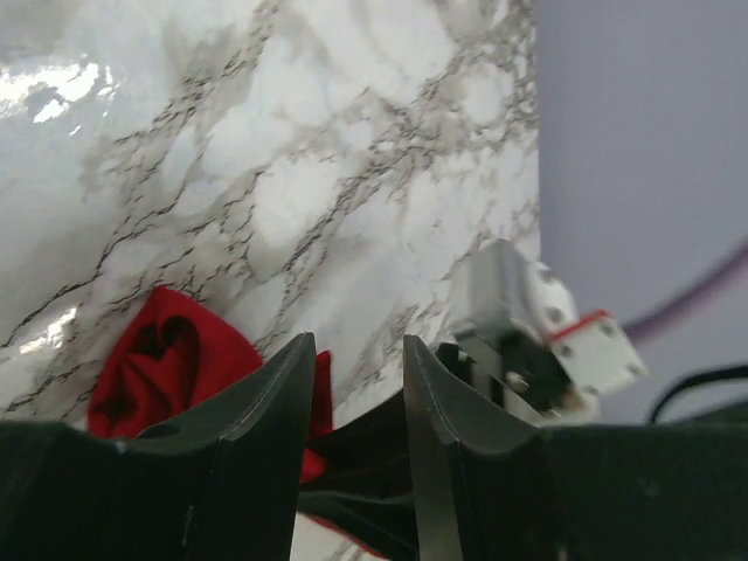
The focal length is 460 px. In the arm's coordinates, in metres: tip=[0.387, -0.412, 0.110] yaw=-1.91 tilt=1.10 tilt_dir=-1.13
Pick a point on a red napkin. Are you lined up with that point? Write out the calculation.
Red napkin: at (178, 355)
Spot straight below the gripper: (216, 310)
Gap right in the picture ≈ -0.017 m
Gap up in the picture ≈ -0.017 m
Picture right, in the arm's axes = (cos(yaw), sin(yaw)) = (cos(-1.91), sin(-1.91)) = (-0.333, -0.943)
Picture up, in the arm's axes = (-sin(yaw), cos(yaw)) = (0.943, -0.333)
Move = gap right · picture right + gap up · picture up = -0.017 · (-0.333, -0.943) + (-0.017) · (0.943, -0.333) = (-0.010, 0.022) m
New position = tip + move = (0.387, -0.412) + (-0.010, 0.022) = (0.377, -0.390) m
Distance to move = √((-0.010)² + 0.022²) = 0.024 m
Lined up (within 0.02 m)? 0.024 ≥ 0.02, so no
